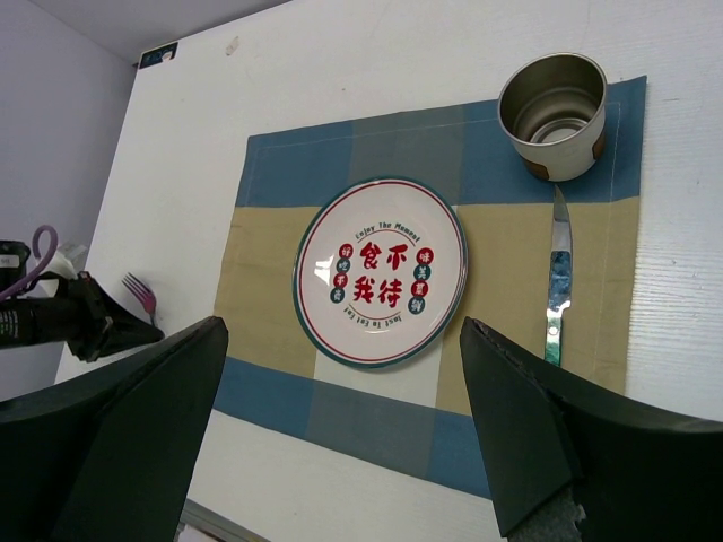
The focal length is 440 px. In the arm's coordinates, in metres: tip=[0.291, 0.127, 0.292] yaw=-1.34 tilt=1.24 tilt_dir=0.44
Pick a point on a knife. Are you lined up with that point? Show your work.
Knife: pixel (560, 254)
Going straight down, the gripper lands at: (520, 378)
Offset right in the image ≈ 0.044 m
Offset up in the image ≈ 0.104 m
Image right, in the arm's axes = (cos(yaw), sin(yaw)) = (cos(-1.34), sin(-1.34)) = (0.229, -0.973)
Image up, in the arm's axes = (-sin(yaw), cos(yaw)) = (0.973, 0.229)
Move = offset right × image right + offset up × image up = 0.044 × (0.229, -0.973) + 0.104 × (0.973, 0.229) = (0.111, -0.019) m
New position = tip + move = (0.291, 0.127) + (0.111, -0.019) = (0.402, 0.108) m
Length of the move = √(0.111² + (-0.019)²) = 0.113 m
Lined up (within 0.02 m)? 0.113 ≥ 0.02, so no
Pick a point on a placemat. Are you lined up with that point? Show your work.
Placemat: pixel (400, 418)
Going straight down, the gripper lands at: (520, 378)
Offset right in the image ≈ -0.114 m
Offset up in the image ≈ -0.034 m
Image right, in the arm's axes = (cos(yaw), sin(yaw)) = (cos(-1.34), sin(-1.34)) = (0.229, -0.973)
Image up, in the arm's axes = (-sin(yaw), cos(yaw)) = (0.973, 0.229)
Move = offset right × image right + offset up × image up = -0.114 × (0.229, -0.973) + (-0.034) × (0.973, 0.229) = (-0.059, 0.103) m
New position = tip + move = (0.291, 0.127) + (-0.059, 0.103) = (0.232, 0.230) m
Length of the move = √((-0.059)² + 0.103²) = 0.119 m
Lined up (within 0.02 m)? 0.119 ≥ 0.02, so no
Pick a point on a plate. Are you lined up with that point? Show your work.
Plate: pixel (380, 270)
Going straight down, the gripper lands at: (520, 378)
Offset right in the image ≈ -0.131 m
Offset up in the image ≈ 0.115 m
Image right, in the arm's axes = (cos(yaw), sin(yaw)) = (cos(-1.34), sin(-1.34)) = (0.229, -0.973)
Image up, in the arm's axes = (-sin(yaw), cos(yaw)) = (0.973, 0.229)
Move = offset right × image right + offset up × image up = -0.131 × (0.229, -0.973) + 0.115 × (0.973, 0.229) = (0.082, 0.154) m
New position = tip + move = (0.291, 0.127) + (0.082, 0.154) = (0.373, 0.281) m
Length of the move = √(0.082² + 0.154²) = 0.174 m
Lined up (within 0.02 m)? 0.174 ≥ 0.02, so no
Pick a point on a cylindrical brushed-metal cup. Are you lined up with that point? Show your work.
Cylindrical brushed-metal cup: pixel (550, 107)
Going straight down, the gripper lands at: (520, 378)
Offset right in the image ≈ 0.054 m
Offset up in the image ≈ 0.231 m
Image right, in the arm's axes = (cos(yaw), sin(yaw)) = (cos(-1.34), sin(-1.34)) = (0.229, -0.973)
Image up, in the arm's axes = (-sin(yaw), cos(yaw)) = (0.973, 0.229)
Move = offset right × image right + offset up × image up = 0.054 × (0.229, -0.973) + 0.231 × (0.973, 0.229) = (0.237, 0.000) m
New position = tip + move = (0.291, 0.127) + (0.237, 0.000) = (0.528, 0.127) m
Length of the move = √(0.237² + 0.000²) = 0.237 m
Lined up (within 0.02 m)? 0.237 ≥ 0.02, so no
